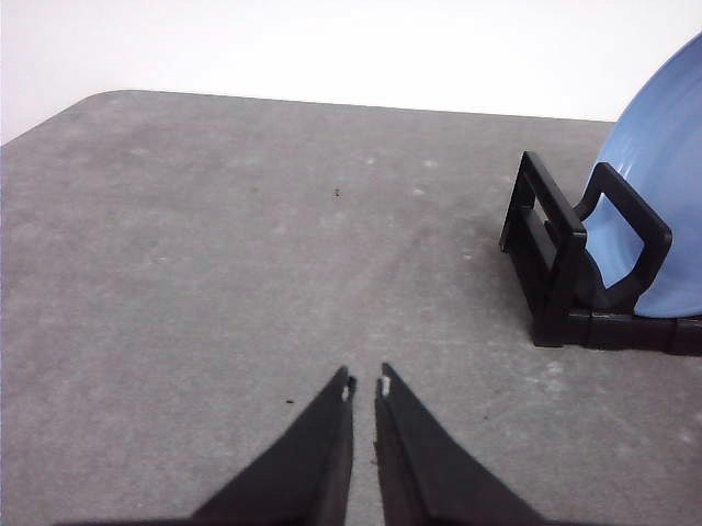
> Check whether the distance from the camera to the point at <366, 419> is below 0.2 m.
no
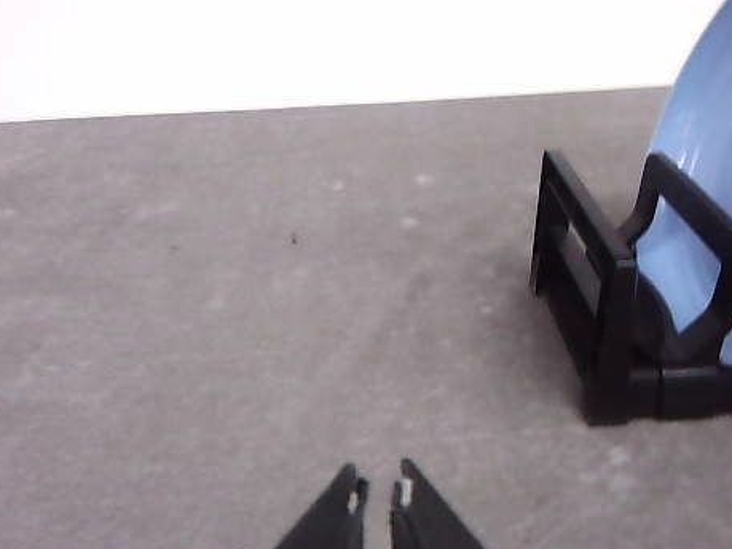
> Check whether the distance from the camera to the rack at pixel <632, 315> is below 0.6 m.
yes
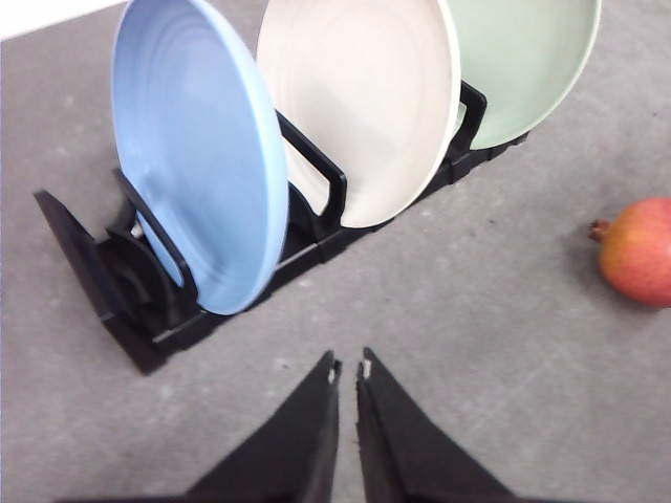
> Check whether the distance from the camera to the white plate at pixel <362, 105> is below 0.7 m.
yes
